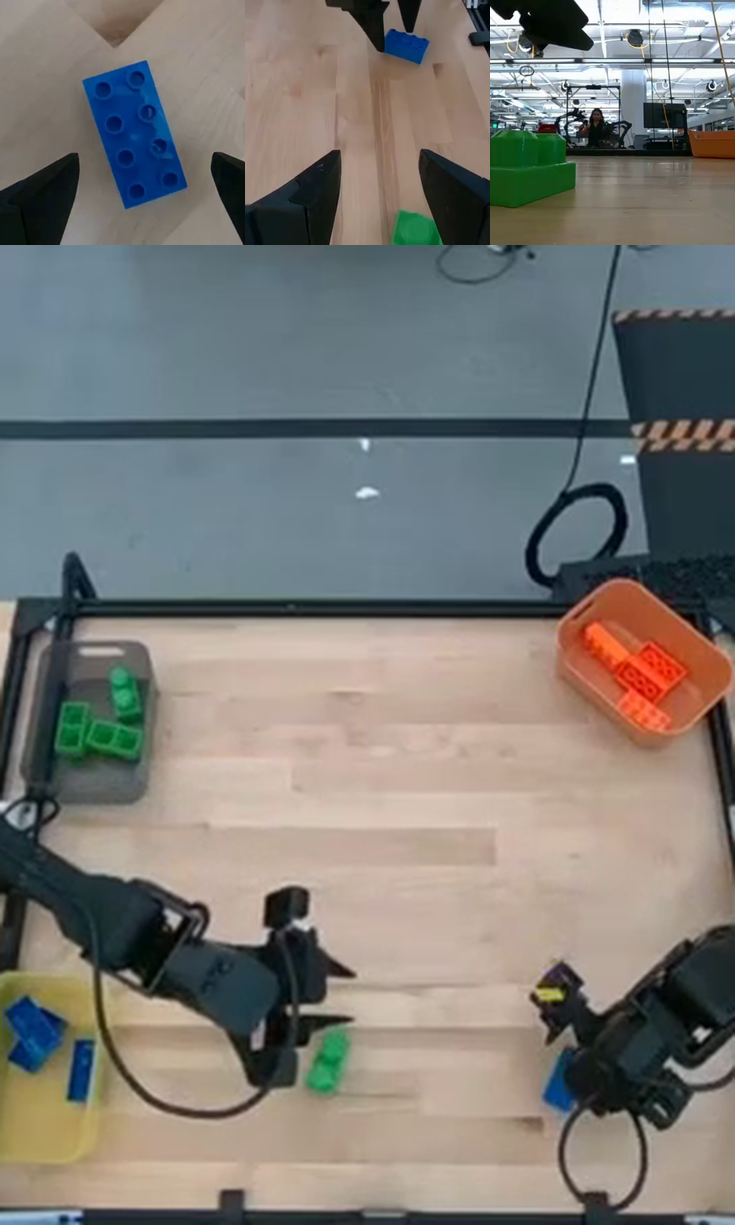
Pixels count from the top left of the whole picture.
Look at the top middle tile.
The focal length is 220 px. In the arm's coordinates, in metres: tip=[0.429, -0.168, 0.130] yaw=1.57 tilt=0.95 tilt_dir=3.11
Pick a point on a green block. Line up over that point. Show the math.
Green block: at (416, 228)
Spot straight below the gripper: (365, 218)
Offset right in the image ≈ 0.039 m
Offset up in the image ≈ -0.016 m
Image right, in the arm's axes = (cos(yaw), sin(yaw)) = (cos(1.57), sin(1.57)) = (0.001, 1.000)
Image up, in the arm's axes = (-sin(yaw), cos(yaw)) = (-1.000, 0.001)
Move = offset right × image right + offset up × image up = 0.039 × (0.001, 1.000) + (-0.016) × (-1.000, 0.001) = (0.016, 0.039) m
Target = tip + move = (0.429, -0.168) + (0.016, 0.039) = (0.445, -0.129) m
Length of the move = √(0.016² + 0.039²) = 0.042 m
Already lined up (within 0.02 m)? 0.042 ≥ 0.02, so no
